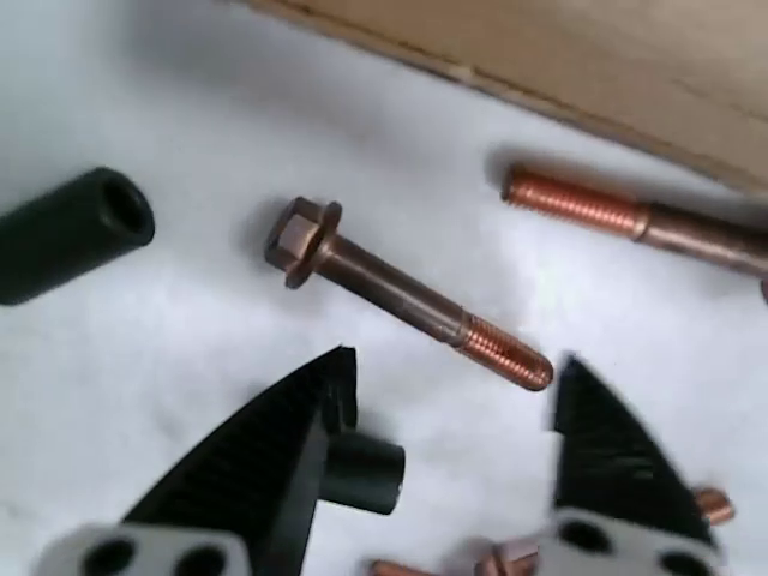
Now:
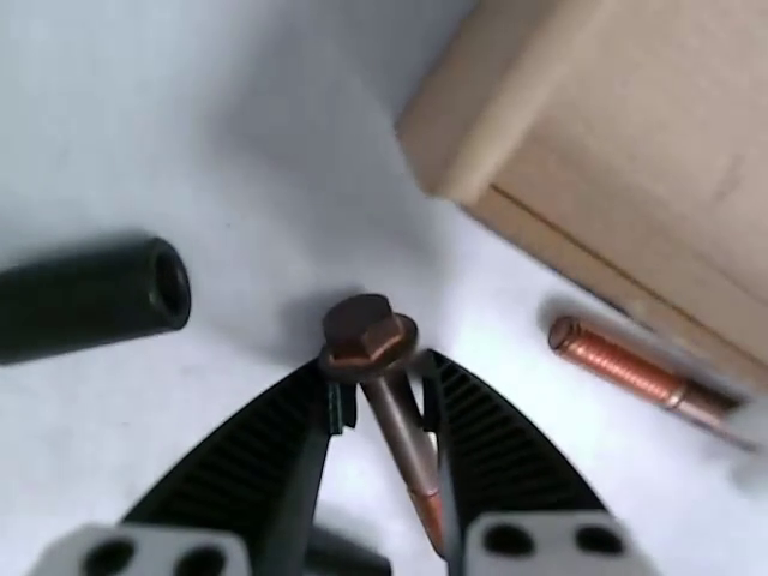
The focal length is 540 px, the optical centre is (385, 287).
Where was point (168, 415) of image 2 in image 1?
[166, 335]
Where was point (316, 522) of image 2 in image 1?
hidden
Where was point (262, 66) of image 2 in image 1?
out of view
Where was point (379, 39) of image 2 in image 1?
out of view
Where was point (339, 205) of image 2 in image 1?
[262, 96]
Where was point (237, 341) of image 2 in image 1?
[207, 252]
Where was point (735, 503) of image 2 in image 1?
[745, 335]
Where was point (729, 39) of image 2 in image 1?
out of view
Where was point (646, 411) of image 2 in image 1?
[621, 250]
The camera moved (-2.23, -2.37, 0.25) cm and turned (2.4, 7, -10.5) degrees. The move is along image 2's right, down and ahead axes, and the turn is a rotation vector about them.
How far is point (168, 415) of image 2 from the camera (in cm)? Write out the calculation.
Match in image 1: (166, 335)
Lens distortion: small
Corrected for the turn = (166, 335) rotated by (-2.4, -7, 10.5) degrees = (77, 312)
Parallax in y = 312 - 415 = -103 px
Pixels from centre = 312 - 287 = 25 px
Depth = (focal length * move down - pixels from centre * move ahead) / parallax = (540 * (-2.37) - 25 * 0.25) / (-103) = (-1279.8 - 6.25) / (-103) = -1286.05 / (-103) = 12.5 cm
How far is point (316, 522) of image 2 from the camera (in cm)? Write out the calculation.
Match in image 1: hidden, so can't triangulate
Depth by eye: about 13.8 cm
